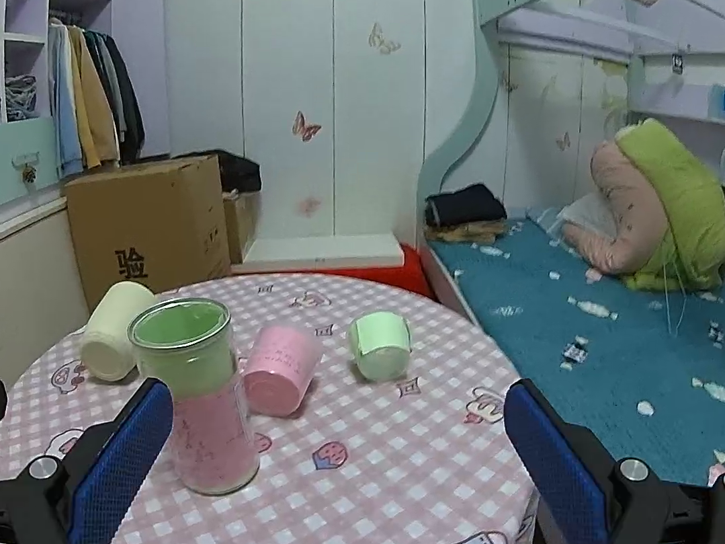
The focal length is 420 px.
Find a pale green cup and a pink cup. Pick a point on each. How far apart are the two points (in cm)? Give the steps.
Pale green cup: pixel (381, 334), depth ≈ 37.8 cm
Pink cup: pixel (285, 356), depth ≈ 34.9 cm
Gap across the image ≈ 8.7 cm
Depth gap = 37.8 − 34.9 = 2.9 cm
Distance = √(gap across the image² + depth gap²) = √(8.7² + 2.9²) = 9.2 cm
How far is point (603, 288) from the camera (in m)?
1.170
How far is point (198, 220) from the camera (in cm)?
116.6
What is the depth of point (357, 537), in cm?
23.0
